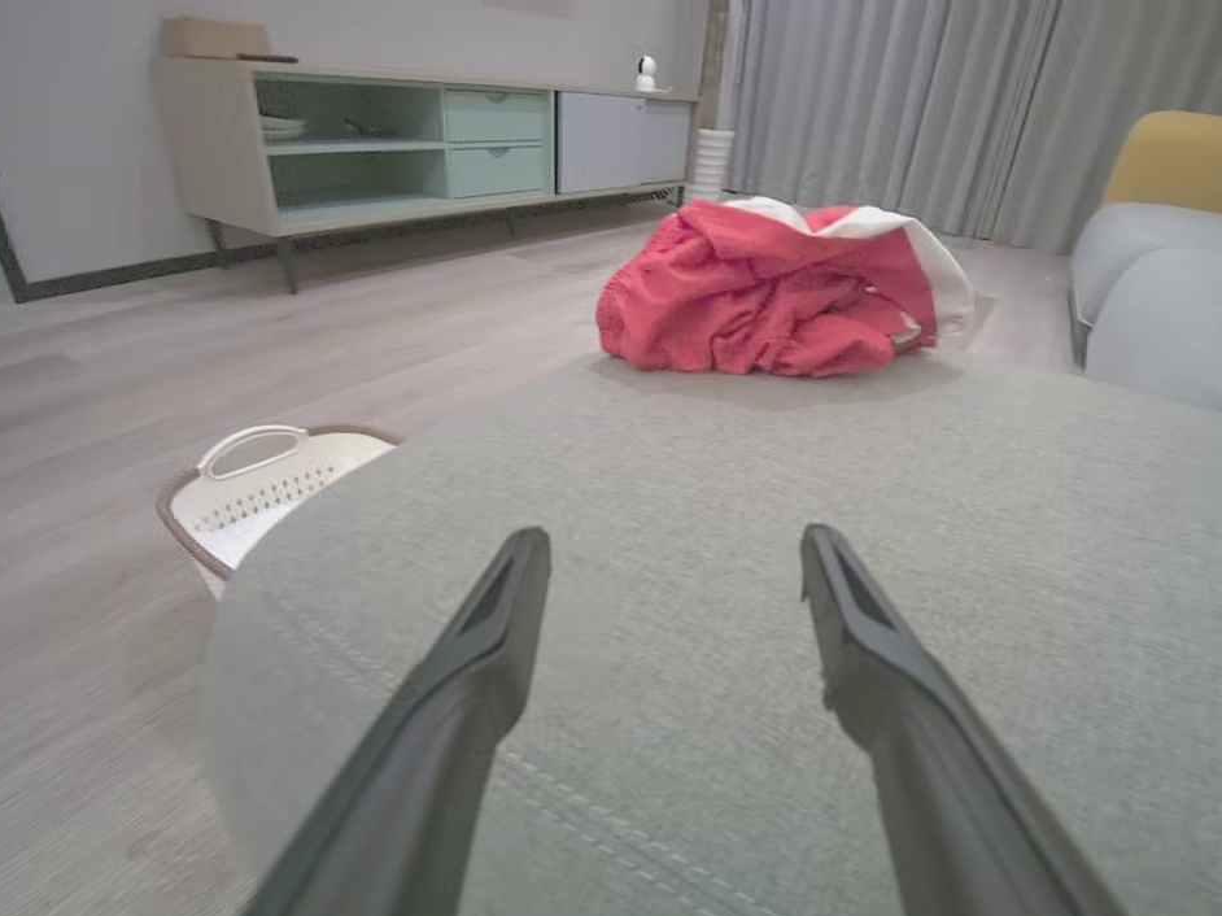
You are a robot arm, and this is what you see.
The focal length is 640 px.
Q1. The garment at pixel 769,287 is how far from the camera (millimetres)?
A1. Estimated at 398 millimetres.

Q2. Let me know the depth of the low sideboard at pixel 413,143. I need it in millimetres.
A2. That's 1762 millimetres.

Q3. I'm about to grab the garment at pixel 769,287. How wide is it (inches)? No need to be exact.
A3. The garment at pixel 769,287: about 4 inches.

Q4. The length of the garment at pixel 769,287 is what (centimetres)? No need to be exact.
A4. 21 centimetres.

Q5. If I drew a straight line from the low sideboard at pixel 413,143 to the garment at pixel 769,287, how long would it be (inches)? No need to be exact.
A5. The distance is about 71 inches.

